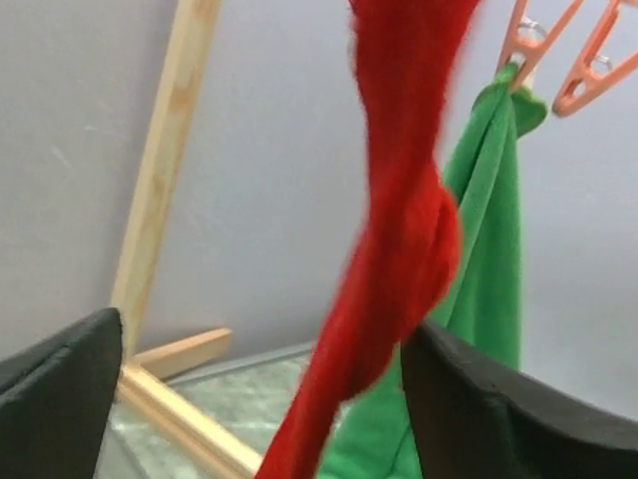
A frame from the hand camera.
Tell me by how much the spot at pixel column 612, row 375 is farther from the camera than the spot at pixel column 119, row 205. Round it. 0.09 meters
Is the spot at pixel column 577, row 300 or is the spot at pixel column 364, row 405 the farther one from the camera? the spot at pixel column 577, row 300
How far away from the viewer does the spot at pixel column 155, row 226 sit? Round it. 0.38 meters
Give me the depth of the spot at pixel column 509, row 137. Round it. 0.33 meters
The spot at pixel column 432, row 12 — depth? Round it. 0.09 meters
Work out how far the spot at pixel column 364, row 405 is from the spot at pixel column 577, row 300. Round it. 0.24 meters
